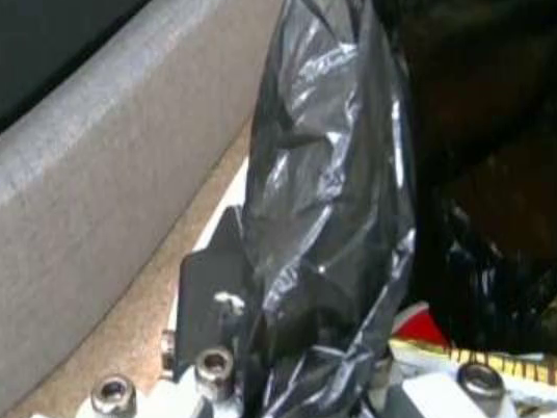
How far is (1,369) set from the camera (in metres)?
0.39

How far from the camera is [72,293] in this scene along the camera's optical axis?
425 mm

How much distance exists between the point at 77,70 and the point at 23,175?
8.3 cm

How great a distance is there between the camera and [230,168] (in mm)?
600

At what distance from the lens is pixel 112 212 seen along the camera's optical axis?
1.417 feet

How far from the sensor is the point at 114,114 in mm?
392

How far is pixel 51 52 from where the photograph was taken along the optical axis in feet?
1.19

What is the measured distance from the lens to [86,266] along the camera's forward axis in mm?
427

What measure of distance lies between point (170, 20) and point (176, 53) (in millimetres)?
22

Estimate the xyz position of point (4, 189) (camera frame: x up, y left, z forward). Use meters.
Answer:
(0.011, 0.193, 0.331)

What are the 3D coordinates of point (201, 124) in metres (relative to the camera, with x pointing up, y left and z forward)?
(0.066, 0.081, 0.523)

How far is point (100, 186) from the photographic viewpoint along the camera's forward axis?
40.5 centimetres

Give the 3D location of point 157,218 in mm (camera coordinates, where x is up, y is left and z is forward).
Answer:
(-8, 124, 505)

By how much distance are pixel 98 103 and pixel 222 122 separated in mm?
204

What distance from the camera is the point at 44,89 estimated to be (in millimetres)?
368

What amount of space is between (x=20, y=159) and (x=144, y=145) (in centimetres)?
12.2
